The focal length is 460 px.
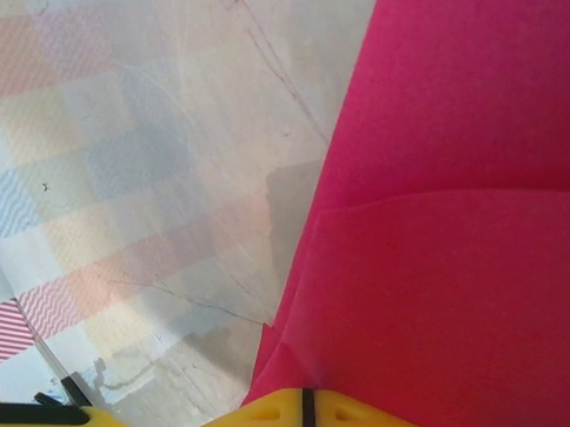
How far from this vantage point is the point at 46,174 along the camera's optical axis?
194 millimetres

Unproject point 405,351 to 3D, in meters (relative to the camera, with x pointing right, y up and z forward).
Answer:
(0.017, -0.019, 0.064)

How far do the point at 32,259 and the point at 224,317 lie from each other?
27.9 centimetres

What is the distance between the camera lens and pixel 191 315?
130 millimetres

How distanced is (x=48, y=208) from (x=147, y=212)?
0.396 feet

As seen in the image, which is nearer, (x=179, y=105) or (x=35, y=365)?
(x=179, y=105)

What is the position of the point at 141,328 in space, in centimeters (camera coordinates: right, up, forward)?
(-5.6, -4.5, 18.0)

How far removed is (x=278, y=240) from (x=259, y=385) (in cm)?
3.9

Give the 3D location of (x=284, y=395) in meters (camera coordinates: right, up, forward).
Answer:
(0.000, -0.034, 0.084)

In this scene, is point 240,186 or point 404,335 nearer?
point 404,335

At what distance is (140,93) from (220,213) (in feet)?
0.101

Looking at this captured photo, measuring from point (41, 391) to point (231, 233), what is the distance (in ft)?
2.507

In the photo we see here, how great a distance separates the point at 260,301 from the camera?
0.312ft

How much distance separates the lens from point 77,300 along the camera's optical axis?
0.265m

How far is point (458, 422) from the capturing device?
62mm

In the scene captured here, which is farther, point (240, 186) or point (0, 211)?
point (0, 211)

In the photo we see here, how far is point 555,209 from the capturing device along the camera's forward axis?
0.136 ft

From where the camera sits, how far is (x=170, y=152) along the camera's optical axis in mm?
99

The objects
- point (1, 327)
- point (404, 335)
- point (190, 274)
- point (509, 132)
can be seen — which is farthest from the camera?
point (1, 327)

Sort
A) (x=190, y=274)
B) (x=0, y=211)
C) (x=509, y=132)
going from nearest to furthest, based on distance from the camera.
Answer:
(x=509, y=132) → (x=190, y=274) → (x=0, y=211)

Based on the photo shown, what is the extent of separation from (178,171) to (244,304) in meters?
0.032

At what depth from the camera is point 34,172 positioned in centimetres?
21.0

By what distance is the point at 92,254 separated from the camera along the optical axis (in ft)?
0.625
